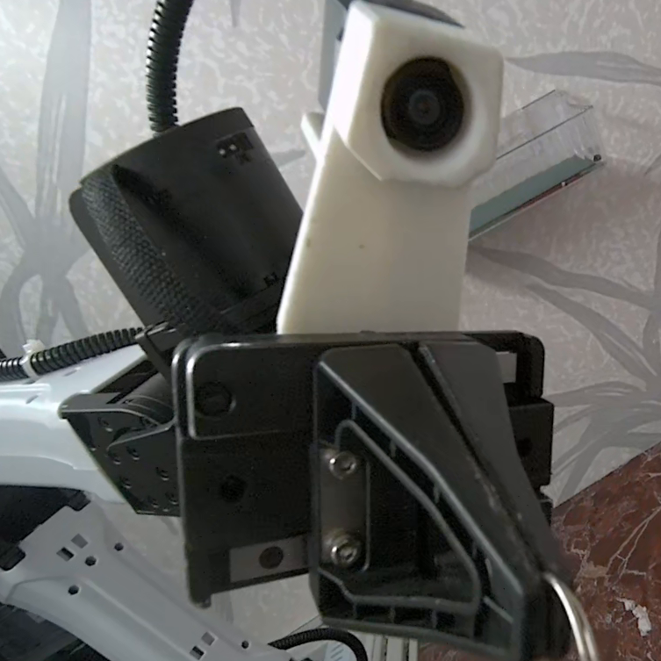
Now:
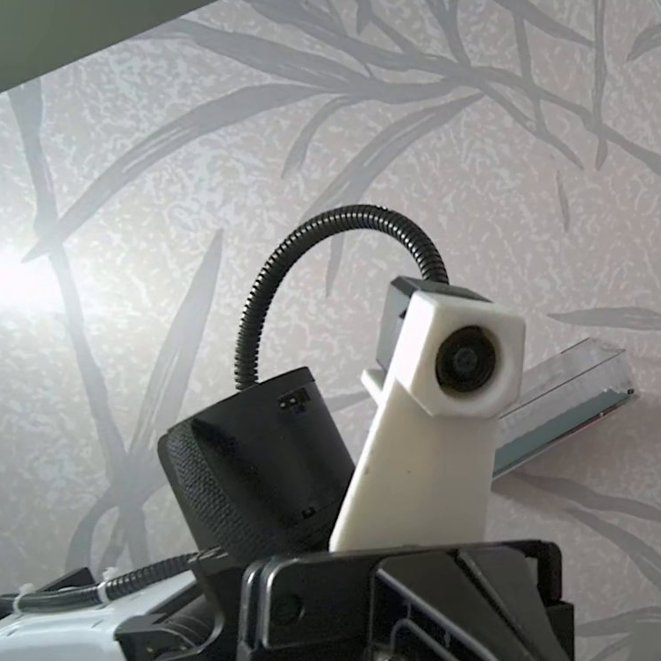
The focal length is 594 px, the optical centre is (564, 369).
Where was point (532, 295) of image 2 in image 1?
[487, 32]
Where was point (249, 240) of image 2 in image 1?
out of view
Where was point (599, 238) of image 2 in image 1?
out of view
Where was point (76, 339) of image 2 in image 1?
out of view
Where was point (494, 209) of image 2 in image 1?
out of view
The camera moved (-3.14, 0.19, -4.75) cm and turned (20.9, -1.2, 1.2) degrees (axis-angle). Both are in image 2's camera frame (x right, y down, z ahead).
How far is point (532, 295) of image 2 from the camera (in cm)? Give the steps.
Same point in image 1: (487, 32)
Lens distortion: small, but non-square pixels can throw off triangulation
Depth by eye ≈ 76.4 cm
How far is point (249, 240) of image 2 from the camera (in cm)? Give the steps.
Same point in image 1: out of view, so can't triangulate
Depth by eye ≈ 70.1 cm
